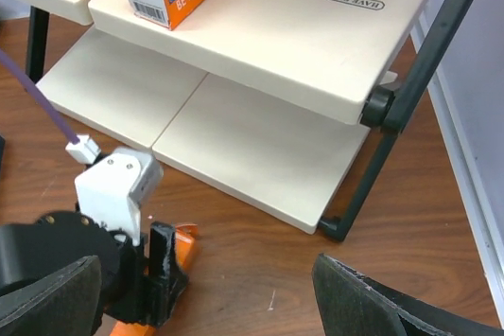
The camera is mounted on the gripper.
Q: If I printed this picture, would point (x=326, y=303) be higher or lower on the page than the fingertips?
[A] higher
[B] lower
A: B
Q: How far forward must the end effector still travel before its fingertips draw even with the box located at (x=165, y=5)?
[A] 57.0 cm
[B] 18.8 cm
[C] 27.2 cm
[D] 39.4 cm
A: B
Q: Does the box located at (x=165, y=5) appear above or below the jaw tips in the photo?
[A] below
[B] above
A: B
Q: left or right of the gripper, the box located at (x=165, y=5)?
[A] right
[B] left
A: B
